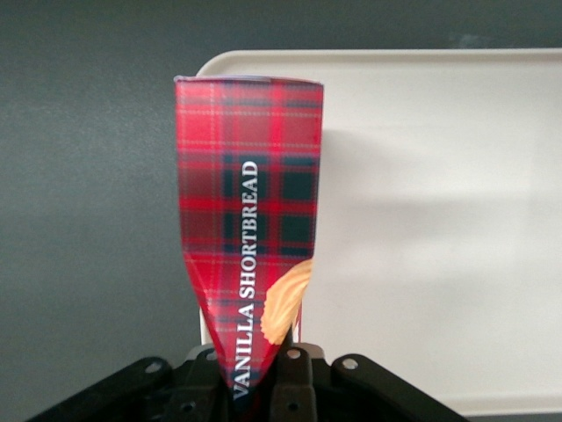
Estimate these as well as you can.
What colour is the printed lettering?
White
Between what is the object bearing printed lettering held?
Between black gripper fingers
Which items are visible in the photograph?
Shortbread package, tray, gripper, dark surface
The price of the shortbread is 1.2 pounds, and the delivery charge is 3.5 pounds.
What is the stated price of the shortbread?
The stated price of the shortbread is 1.2 pounds.
For the box at (x=250, y=221) and the tray at (x=438, y=221), which is farther from the camera?
the tray
